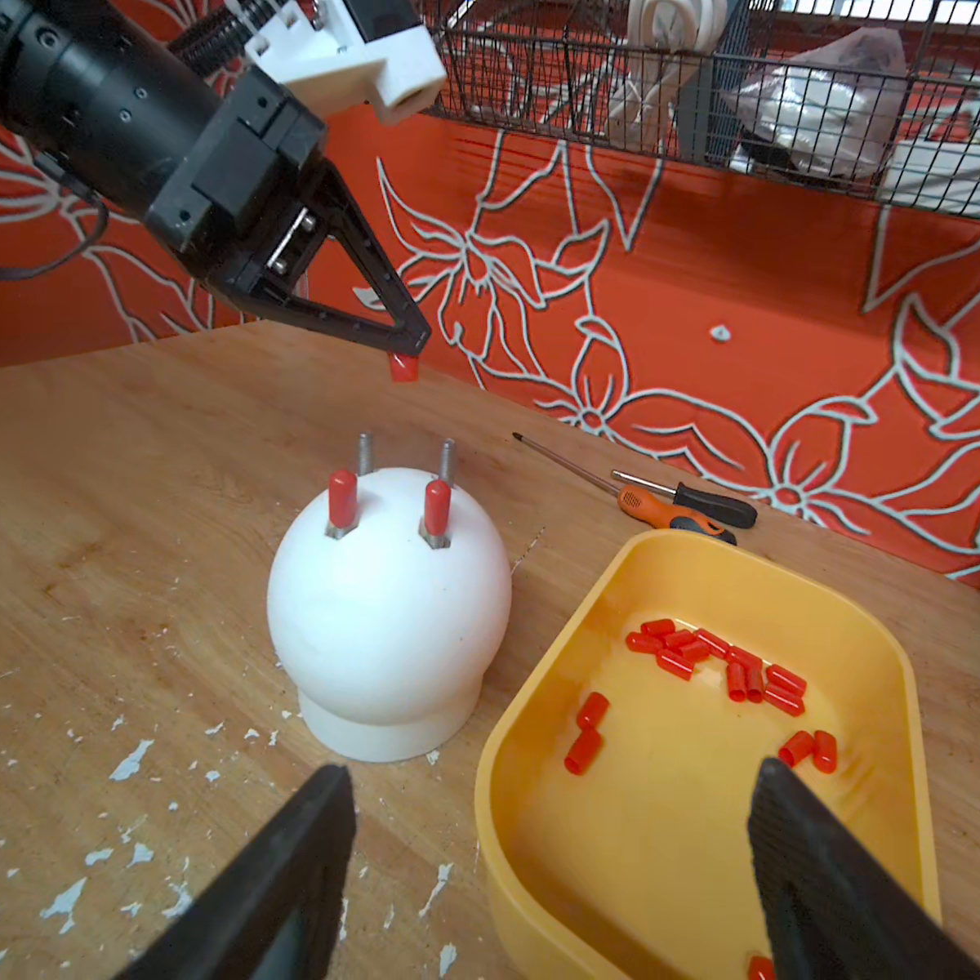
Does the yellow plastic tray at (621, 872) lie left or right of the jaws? Right
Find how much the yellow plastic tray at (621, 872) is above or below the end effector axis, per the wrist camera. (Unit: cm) 17.1 cm down
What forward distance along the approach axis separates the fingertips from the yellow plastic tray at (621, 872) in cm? 8.5 cm
